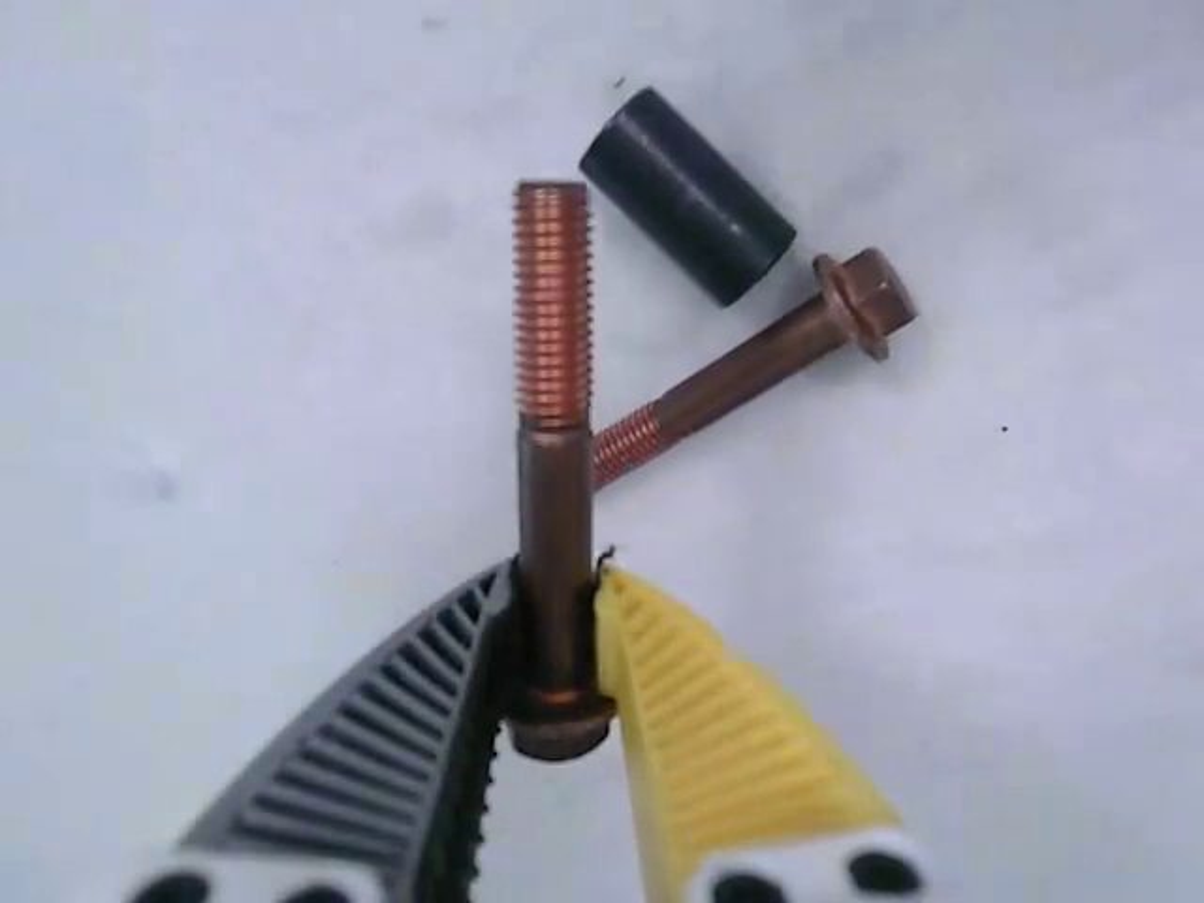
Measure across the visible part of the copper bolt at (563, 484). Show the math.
True size ≈ 7.8 cm
Opposite edges: (561, 759), (567, 183)
Size in the image = √((567 − 561)² + (759 − 183)²) = 576 px
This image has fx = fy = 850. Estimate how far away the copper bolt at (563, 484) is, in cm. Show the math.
Depth = focal length × true size ÷ size in the image = 850 × 7.8 ÷ 576 = 11.5 cm
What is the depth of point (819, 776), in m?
0.09
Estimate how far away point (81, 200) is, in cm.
18.5
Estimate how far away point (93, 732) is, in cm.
24.6
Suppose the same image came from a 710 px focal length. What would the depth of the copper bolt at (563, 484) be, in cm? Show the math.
Depth = focal length × true size ÷ size in the image = 710 × 7.8 ÷ 576 = 9.6 cm
